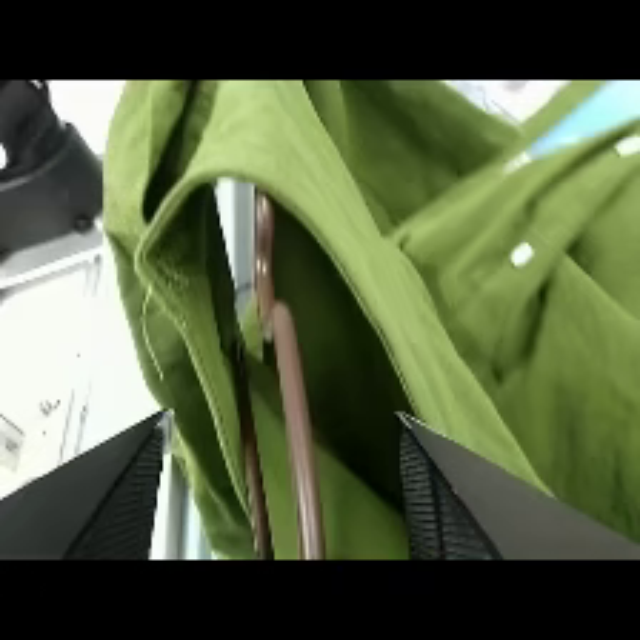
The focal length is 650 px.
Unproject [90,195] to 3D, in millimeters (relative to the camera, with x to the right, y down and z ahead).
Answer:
(-186, -159, 651)

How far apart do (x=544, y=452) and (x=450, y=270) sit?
0.12 meters

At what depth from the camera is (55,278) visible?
65.9cm

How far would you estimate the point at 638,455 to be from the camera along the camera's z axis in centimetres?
31.3

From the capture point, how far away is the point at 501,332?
0.38 m

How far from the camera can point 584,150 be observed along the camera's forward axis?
0.42 meters

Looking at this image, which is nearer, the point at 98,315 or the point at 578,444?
the point at 578,444

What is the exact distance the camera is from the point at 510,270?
39.1 centimetres

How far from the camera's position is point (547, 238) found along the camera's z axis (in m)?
0.39

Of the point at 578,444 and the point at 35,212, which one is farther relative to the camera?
the point at 35,212

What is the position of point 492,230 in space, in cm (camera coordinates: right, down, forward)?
(13.5, -7.9, 41.0)

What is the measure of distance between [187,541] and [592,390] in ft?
0.82

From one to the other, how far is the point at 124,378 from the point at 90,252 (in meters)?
0.18

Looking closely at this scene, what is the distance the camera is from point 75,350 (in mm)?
578

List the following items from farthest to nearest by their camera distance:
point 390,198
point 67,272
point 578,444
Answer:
point 67,272 → point 390,198 → point 578,444

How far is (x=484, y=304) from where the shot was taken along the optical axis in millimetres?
386

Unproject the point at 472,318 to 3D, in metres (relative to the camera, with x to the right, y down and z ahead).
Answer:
(0.115, -0.022, 0.387)

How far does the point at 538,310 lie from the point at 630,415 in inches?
3.20

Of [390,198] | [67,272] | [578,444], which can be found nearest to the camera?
[578,444]

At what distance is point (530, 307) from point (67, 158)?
453 mm

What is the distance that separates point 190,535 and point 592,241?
303 mm

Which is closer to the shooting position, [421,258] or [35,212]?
[421,258]

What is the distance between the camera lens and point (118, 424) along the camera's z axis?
0.50 meters
